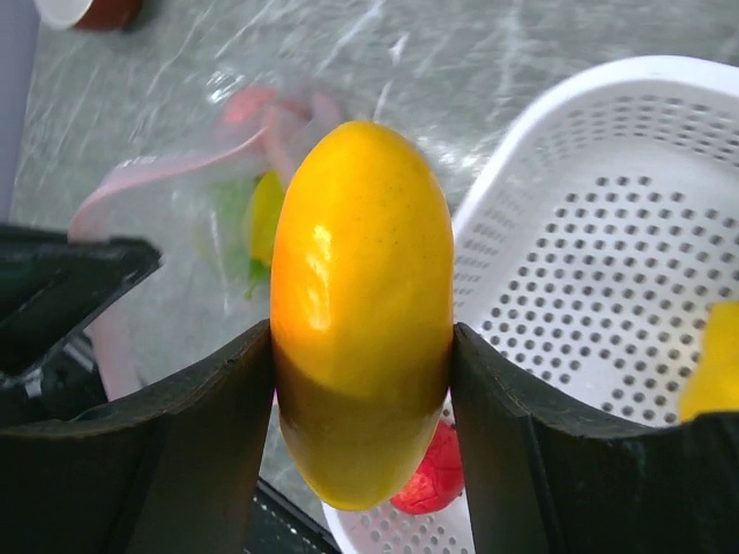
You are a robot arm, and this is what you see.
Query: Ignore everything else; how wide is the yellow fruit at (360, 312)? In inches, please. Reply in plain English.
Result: Width-wise, the yellow fruit at (360, 312) comes in at 1.9 in.
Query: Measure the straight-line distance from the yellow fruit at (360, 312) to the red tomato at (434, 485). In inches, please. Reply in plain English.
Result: A straight line from the yellow fruit at (360, 312) to the red tomato at (434, 485) would be 9.3 in long.
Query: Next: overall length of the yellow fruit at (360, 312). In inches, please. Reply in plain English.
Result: Based on the photo, the length of the yellow fruit at (360, 312) is estimated at 4.5 in.
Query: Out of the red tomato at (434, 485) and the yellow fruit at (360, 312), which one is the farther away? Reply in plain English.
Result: Out of the red tomato at (434, 485) and the yellow fruit at (360, 312), the one further from the camera is the red tomato.
